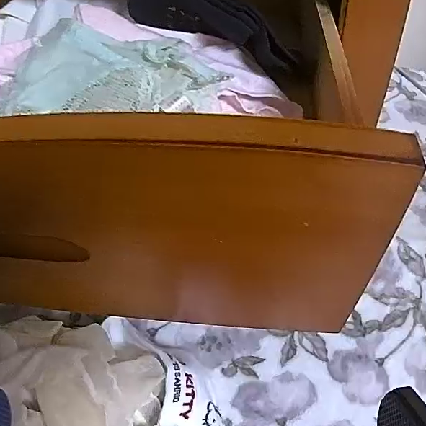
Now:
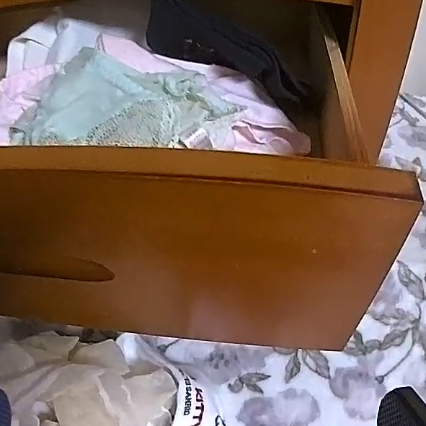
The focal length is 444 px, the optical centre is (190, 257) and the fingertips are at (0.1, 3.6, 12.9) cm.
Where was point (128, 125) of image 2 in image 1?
[104, 94]
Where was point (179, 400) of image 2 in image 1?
[168, 386]
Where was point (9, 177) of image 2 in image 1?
out of view
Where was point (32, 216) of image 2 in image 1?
[9, 194]
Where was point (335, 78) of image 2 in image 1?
[327, 42]
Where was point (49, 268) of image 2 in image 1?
[29, 249]
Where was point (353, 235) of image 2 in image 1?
[349, 204]
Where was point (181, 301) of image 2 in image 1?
[168, 281]
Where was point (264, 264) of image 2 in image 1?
[254, 238]
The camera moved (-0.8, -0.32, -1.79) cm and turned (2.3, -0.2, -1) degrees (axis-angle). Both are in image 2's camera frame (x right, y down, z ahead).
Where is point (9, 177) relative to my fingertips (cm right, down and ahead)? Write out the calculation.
Same point in image 1: out of view, so can't triangulate
Estimated depth ≈ 18.4 cm
Right of the camera ≈ -8.1 cm
Down from the camera ≈ -3.5 cm
From the fingertips = (right, down, depth) − fingertips = (-8.1, -3.5, 18.4) − (0.1, 3.6, 12.9) = (-8.2, -7.1, 5.5) cm
Is that point where the fingertips would close? no
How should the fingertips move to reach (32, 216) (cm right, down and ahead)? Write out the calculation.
Same point in image 1: (9, 194)
Lens distortion: too large to triangulate
Estimated depth ≈ 20.5 cm
Right of the camera ≈ -7.7 cm
Down from the camera ≈ -2.0 cm
From the fingertips = (right, down, depth) − fingertips = (-7.7, -2.0, 20.5) − (0.1, 3.6, 12.9) = (-7.8, -5.6, 7.6) cm
Is that point where the fingertips would close? no
